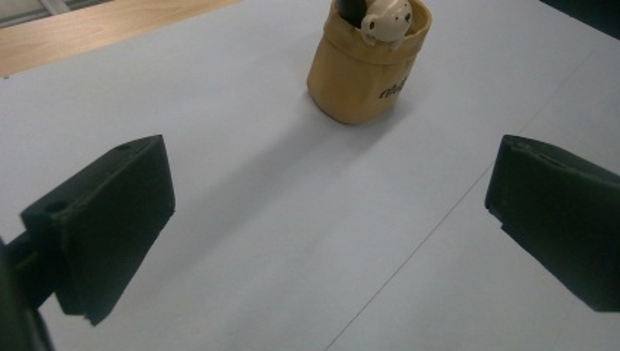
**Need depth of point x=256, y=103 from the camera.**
10.4 inches

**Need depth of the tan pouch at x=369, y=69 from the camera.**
8.6 inches

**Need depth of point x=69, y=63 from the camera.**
10.2 inches

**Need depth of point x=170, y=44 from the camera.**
11.4 inches

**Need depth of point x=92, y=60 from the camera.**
10.4 inches

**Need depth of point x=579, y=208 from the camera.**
2.5 inches

